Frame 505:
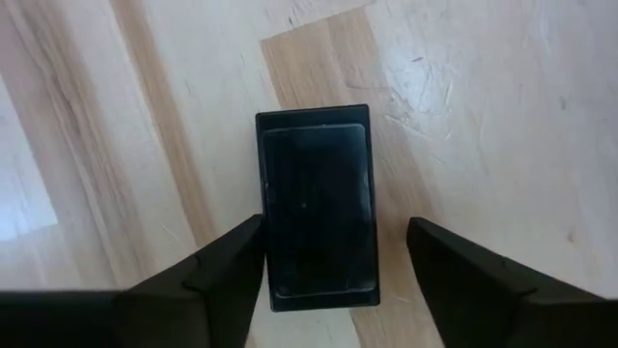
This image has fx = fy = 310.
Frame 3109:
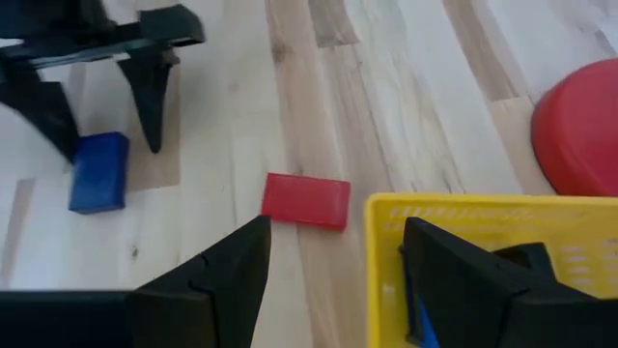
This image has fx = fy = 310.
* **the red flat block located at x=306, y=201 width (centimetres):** 3.5
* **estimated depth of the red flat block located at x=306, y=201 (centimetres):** 22.5
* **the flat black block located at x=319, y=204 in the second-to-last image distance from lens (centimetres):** 8.3
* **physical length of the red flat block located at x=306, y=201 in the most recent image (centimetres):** 6.2
